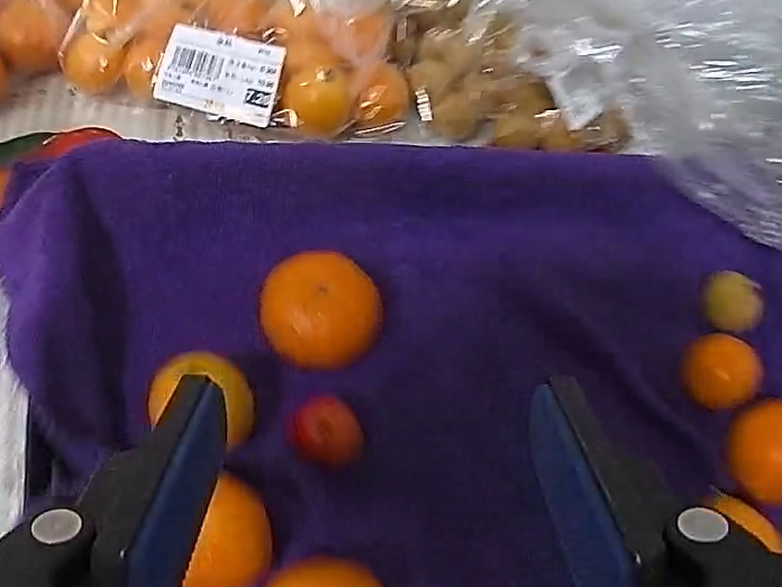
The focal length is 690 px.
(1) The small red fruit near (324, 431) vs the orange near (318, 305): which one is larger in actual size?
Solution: the orange
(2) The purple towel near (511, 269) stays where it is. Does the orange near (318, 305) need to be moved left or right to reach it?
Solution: right
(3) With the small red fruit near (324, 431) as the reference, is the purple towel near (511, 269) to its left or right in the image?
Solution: right
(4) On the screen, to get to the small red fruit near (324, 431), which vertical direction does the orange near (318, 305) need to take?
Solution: down
